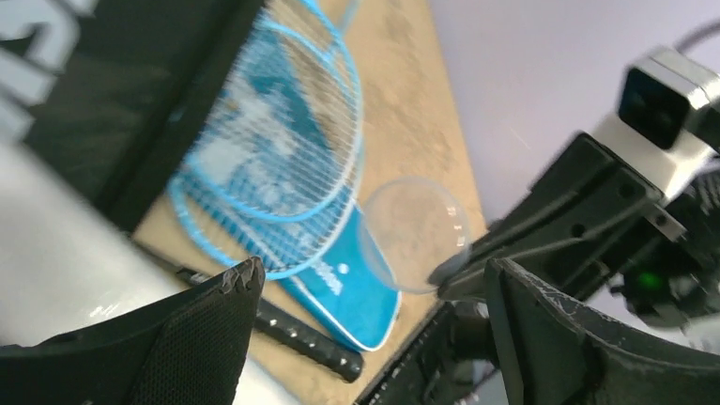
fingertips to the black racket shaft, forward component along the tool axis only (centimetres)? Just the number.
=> 6.4
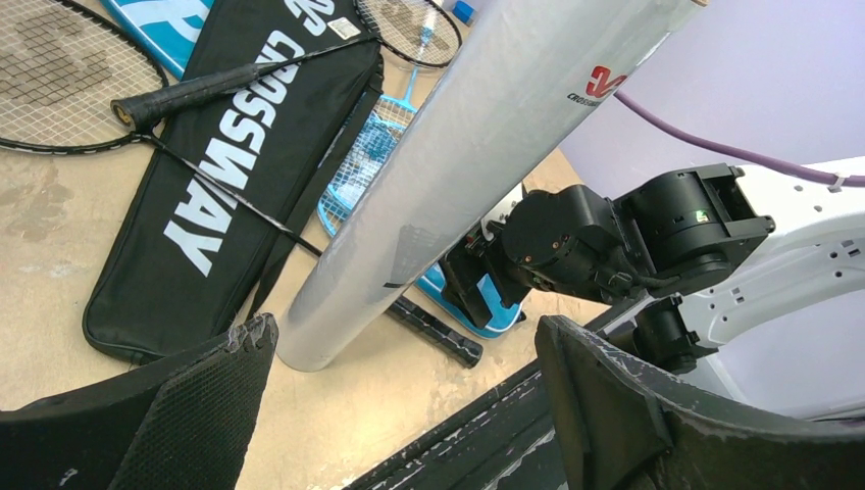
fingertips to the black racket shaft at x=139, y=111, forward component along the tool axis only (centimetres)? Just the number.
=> 28.8
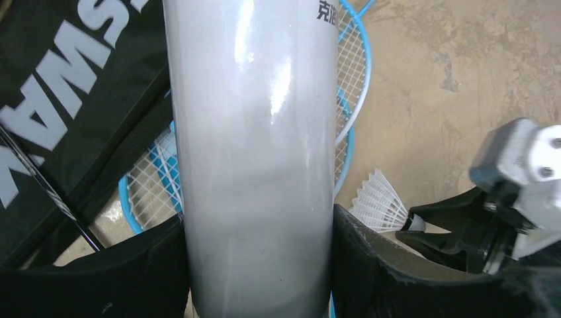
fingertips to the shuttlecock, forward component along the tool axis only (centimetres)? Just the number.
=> 9.6
